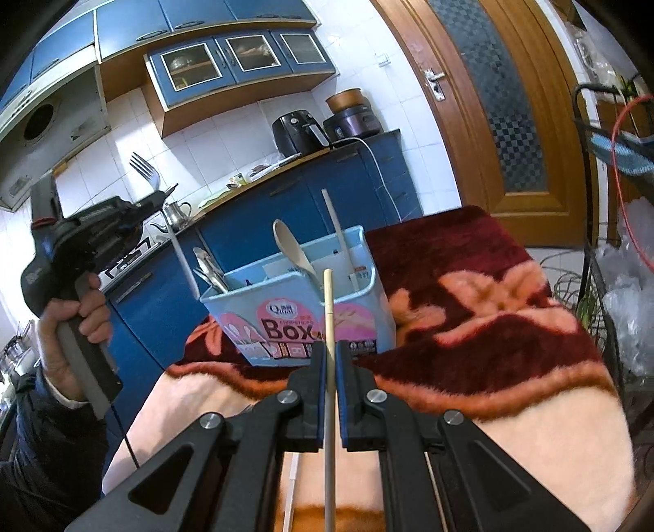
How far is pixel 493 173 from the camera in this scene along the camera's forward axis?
3.228ft

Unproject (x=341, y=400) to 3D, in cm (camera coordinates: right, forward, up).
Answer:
(0.5, 8.2, -4.1)

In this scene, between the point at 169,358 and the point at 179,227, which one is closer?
the point at 169,358

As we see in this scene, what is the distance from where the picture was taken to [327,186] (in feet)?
3.399

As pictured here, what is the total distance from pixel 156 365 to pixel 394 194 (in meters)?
1.410

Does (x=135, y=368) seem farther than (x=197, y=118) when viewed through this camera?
No

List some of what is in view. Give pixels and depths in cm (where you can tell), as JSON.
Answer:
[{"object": "white stick", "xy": [293, 471], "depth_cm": 15.6}, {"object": "pale wooden chopstick", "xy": [328, 311], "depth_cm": 14.1}, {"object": "fork", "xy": [144, 169]}, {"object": "box", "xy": [303, 323], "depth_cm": 23.1}, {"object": "wire rack", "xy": [590, 230]}, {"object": "wooden spoon", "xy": [292, 250], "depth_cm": 24.7}]

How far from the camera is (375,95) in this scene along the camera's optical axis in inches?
47.06

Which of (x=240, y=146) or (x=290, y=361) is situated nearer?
(x=290, y=361)

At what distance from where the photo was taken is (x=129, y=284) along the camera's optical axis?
1.986ft

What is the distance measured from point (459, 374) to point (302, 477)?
0.147 meters

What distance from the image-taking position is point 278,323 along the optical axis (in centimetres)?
23.8

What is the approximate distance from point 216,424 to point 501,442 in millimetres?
166

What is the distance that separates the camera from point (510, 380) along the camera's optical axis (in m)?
0.142

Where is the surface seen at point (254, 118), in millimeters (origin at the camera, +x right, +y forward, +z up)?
(-449, 1244, 1014)

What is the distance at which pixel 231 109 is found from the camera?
112.8 cm

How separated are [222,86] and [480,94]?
1.221 meters

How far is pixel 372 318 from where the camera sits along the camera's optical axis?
21.8 cm
